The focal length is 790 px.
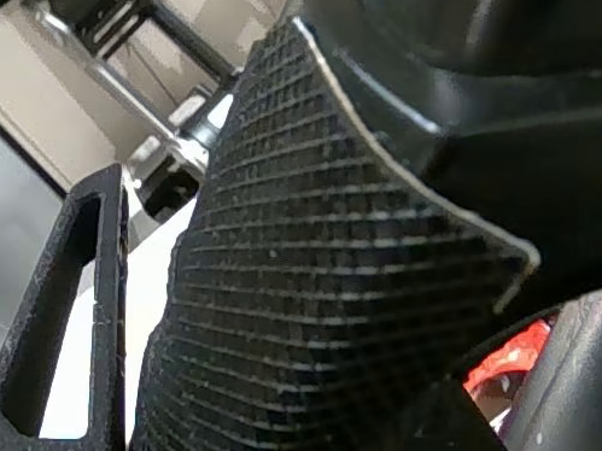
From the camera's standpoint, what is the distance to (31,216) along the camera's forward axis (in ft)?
5.68

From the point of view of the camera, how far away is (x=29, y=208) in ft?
5.65

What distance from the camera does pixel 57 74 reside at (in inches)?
65.83

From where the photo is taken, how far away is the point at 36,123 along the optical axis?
1.69 m

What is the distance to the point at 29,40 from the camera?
160.1 centimetres

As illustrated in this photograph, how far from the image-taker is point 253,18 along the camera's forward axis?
1749 millimetres

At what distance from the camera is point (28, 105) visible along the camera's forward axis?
1660mm
